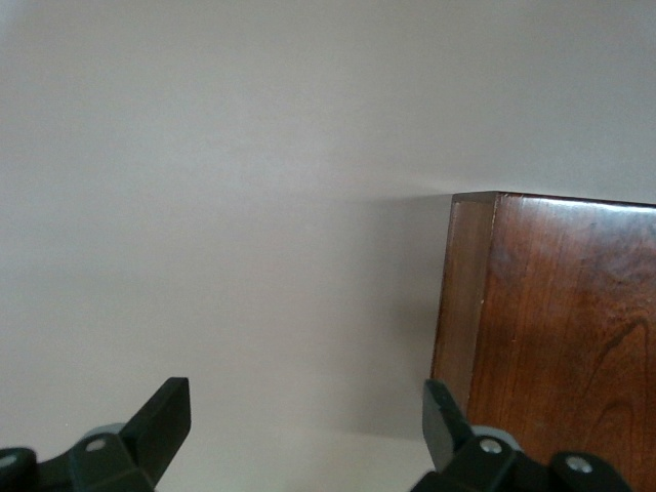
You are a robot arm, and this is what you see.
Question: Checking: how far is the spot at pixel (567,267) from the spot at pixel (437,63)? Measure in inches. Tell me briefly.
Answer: Going straight from the spot at pixel (567,267) to the spot at pixel (437,63) covers 13.9 in.

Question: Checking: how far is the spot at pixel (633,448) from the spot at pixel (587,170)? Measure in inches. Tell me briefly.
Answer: Going straight from the spot at pixel (633,448) to the spot at pixel (587,170) covers 14.5 in.

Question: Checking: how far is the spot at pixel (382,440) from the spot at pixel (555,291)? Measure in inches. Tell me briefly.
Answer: Going straight from the spot at pixel (382,440) to the spot at pixel (555,291) covers 15.8 in.

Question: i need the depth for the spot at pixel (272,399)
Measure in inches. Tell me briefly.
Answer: The range from the camera to the spot at pixel (272,399) is 26.1 in.

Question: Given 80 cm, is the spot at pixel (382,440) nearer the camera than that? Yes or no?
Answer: yes

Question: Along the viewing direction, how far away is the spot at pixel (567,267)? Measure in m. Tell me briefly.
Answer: The range from the camera to the spot at pixel (567,267) is 0.393 m.

